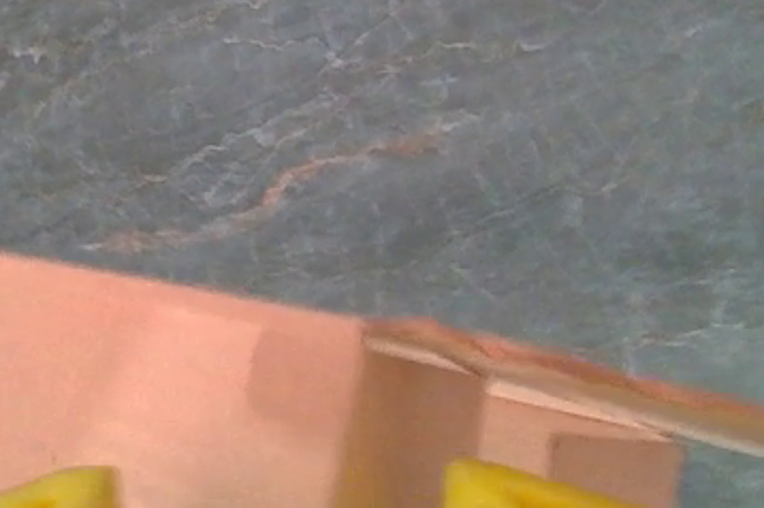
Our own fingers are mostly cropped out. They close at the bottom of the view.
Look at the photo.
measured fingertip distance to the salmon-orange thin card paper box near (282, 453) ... 0.5 cm
